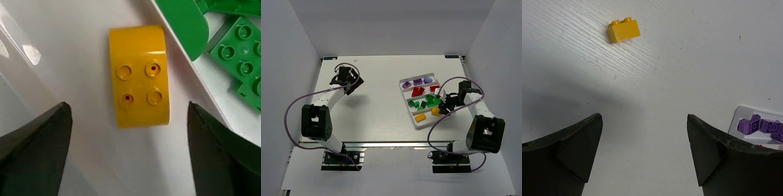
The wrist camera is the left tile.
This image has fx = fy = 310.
remaining TCP advance to the rounded yellow brick at x=138, y=76	31 mm
the rounded yellow brick at x=138, y=76 lateral offset from jaws	4 mm right
